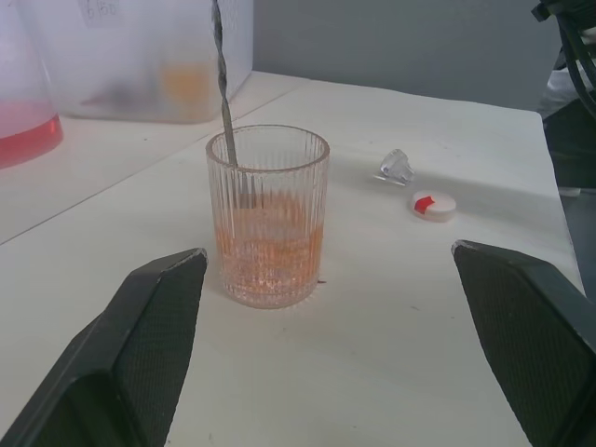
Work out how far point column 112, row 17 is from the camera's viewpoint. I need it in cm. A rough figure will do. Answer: 42 cm
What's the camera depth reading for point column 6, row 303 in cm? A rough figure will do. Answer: 23 cm
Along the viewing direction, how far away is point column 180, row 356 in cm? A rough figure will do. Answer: 8 cm
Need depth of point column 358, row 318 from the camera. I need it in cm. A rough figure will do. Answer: 23 cm
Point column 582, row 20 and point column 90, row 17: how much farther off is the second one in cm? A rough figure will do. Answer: 17 cm
